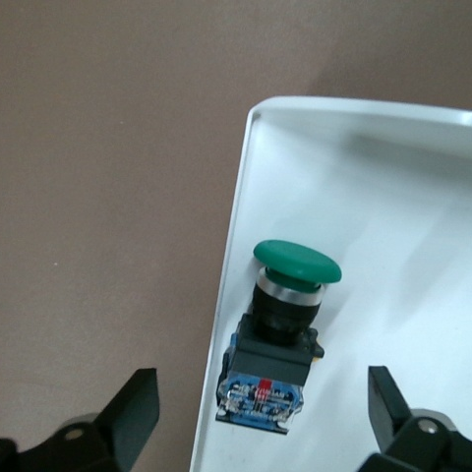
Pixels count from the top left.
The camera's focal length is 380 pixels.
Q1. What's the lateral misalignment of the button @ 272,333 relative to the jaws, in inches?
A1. right: 0.2 in

